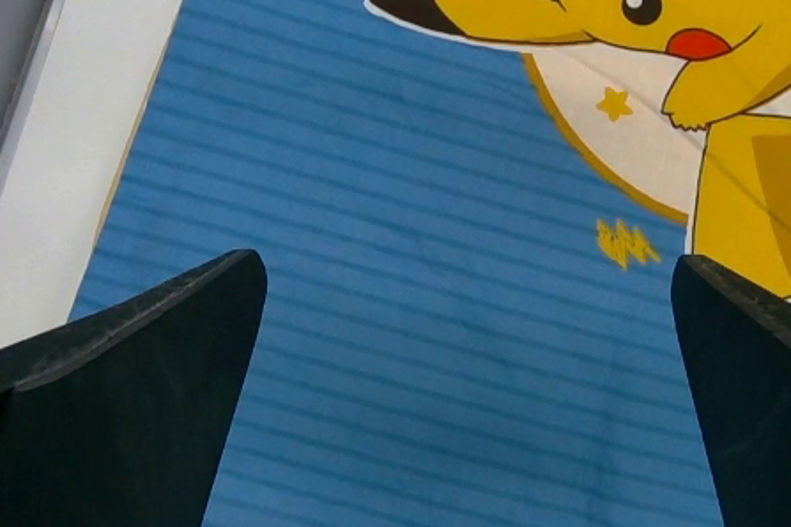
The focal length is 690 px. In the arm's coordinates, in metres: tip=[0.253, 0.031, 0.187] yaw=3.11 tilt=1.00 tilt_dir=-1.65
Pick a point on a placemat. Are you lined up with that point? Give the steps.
Placemat: pixel (430, 283)
Spot straight below the gripper: (457, 266)
Error right in the image ~ -0.013 m
Error up in the image ~ -0.008 m
Image right, in the arm's axes = (cos(yaw), sin(yaw)) = (cos(3.11), sin(3.11)) = (-1.000, 0.032)
Image up, in the arm's axes = (-sin(yaw), cos(yaw)) = (-0.032, -1.000)
Move = error right * image right + error up * image up = -0.013 * (-1.000, 0.032) + (-0.008) * (-0.032, -1.000) = (0.013, 0.008) m
Target = tip + move = (0.253, 0.031) + (0.013, 0.008) = (0.266, 0.039) m
Length of the move = sqrt(0.013**2 + 0.008**2) = 0.015 m
Lined up (within 0.02 m)? 0.015 < 0.02, so yes
